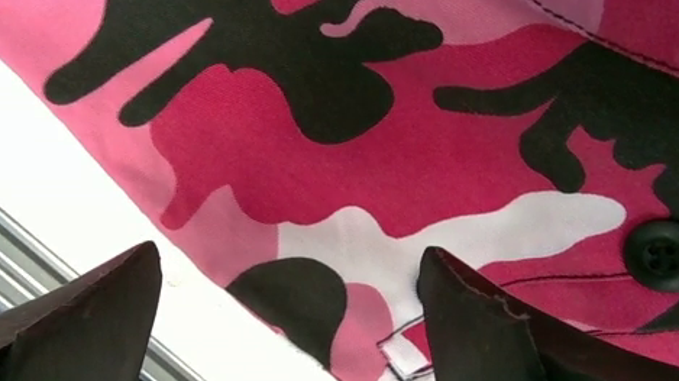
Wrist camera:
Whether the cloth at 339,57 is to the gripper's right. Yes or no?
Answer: Yes.
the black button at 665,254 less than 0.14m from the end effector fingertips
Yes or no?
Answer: Yes.
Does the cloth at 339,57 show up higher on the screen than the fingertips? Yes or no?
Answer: Yes.
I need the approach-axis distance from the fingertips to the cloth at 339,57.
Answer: 0.057m.
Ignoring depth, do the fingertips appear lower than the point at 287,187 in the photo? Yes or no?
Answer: Yes.
